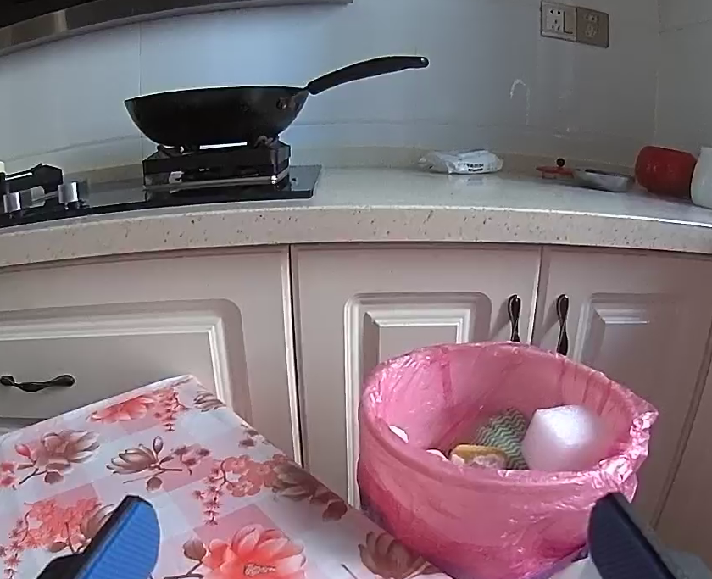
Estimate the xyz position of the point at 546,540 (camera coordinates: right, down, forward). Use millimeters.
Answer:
(134, 174, 320)

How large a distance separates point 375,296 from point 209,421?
23.5 centimetres

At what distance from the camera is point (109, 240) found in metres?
0.541

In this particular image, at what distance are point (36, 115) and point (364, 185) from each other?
867 millimetres

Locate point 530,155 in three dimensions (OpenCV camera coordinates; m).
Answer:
(0.392, -0.313, 1.123)

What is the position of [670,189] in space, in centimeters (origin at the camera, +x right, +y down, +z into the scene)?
(60.2, -21.2, 87.1)

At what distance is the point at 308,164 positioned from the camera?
3.651 feet

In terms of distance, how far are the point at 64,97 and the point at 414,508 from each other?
1.164 metres

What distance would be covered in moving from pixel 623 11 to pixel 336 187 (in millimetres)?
904

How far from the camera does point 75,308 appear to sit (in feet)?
1.939

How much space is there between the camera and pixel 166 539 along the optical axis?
34.8cm

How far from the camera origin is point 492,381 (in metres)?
0.524

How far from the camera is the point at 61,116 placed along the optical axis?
40.87 inches

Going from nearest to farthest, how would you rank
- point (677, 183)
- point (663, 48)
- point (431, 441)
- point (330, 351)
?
point (431, 441) < point (330, 351) < point (677, 183) < point (663, 48)

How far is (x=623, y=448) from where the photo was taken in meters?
0.333

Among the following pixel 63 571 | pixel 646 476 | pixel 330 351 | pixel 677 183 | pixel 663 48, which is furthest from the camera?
pixel 663 48

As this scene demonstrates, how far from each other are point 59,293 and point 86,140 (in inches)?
25.46

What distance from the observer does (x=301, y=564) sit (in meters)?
0.331

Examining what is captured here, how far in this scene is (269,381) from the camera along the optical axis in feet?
2.079

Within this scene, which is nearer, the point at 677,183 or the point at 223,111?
the point at 223,111

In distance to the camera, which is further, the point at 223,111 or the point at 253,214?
the point at 223,111

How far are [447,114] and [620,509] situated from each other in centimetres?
109.8

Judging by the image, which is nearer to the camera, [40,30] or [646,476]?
[646,476]
